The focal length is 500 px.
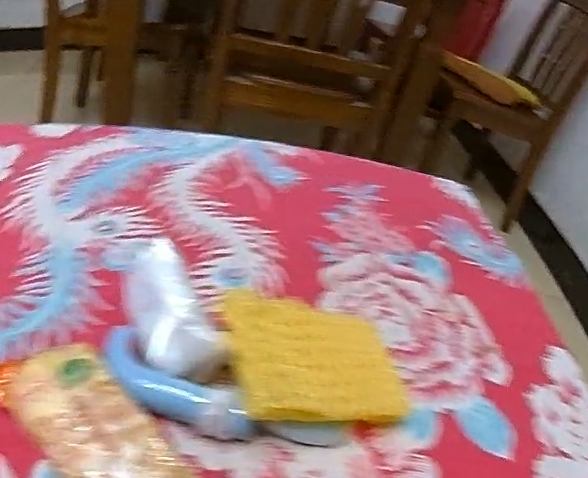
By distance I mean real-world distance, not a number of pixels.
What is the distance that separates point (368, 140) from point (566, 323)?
2.756 ft

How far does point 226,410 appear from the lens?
0.179 meters

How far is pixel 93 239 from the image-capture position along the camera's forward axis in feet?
0.886

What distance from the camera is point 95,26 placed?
120.9cm

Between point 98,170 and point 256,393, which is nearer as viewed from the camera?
point 256,393

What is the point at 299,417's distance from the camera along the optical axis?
18.0 centimetres

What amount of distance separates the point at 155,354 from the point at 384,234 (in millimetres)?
205

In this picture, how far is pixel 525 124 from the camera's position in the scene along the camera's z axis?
1.442 meters

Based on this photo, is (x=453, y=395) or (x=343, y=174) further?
(x=343, y=174)

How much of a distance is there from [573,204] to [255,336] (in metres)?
1.635

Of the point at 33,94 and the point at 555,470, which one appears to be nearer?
the point at 555,470

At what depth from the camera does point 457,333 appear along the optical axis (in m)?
0.284

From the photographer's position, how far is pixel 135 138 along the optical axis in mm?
379

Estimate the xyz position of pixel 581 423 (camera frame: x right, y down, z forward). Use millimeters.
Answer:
(178, 101, 254)

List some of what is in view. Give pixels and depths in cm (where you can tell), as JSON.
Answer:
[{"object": "pale blue ring", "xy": [155, 383]}, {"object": "orange snack wrapper", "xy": [114, 440], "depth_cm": 15.4}, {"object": "white crumpled wrapper", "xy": [167, 309], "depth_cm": 20.1}, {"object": "yellow waffle-textured square", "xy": [310, 359], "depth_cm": 19.7}]

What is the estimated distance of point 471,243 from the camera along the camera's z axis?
384 millimetres

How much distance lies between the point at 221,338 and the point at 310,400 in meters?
0.042

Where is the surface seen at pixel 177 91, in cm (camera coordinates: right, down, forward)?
(-31.4, -42.5, 133.7)
